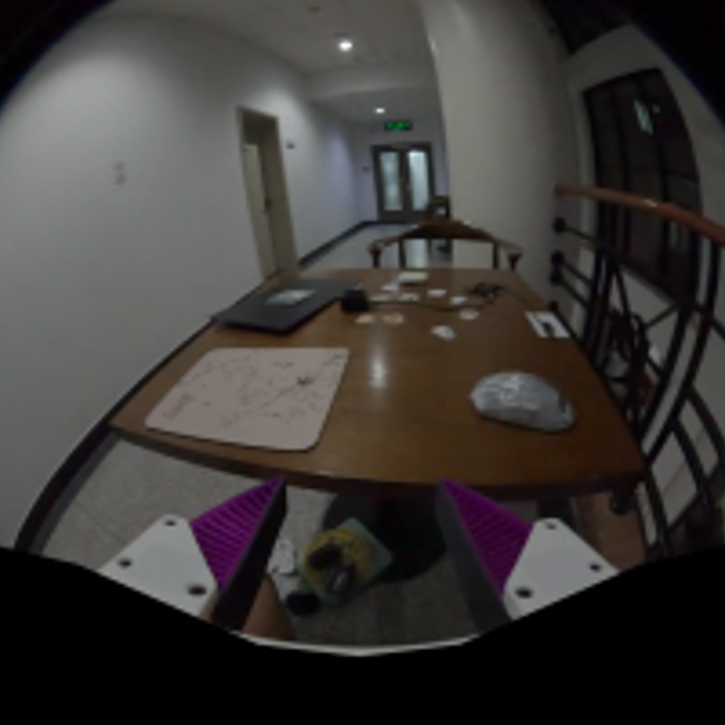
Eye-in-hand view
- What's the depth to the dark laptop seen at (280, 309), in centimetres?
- 63.8 centimetres
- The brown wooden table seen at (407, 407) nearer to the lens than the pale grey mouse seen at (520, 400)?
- Nope
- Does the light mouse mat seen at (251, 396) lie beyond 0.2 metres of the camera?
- Yep
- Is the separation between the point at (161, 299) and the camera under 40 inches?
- Nope
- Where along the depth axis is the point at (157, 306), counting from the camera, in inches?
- 74.4 inches
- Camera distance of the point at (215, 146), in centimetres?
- 205.9 centimetres
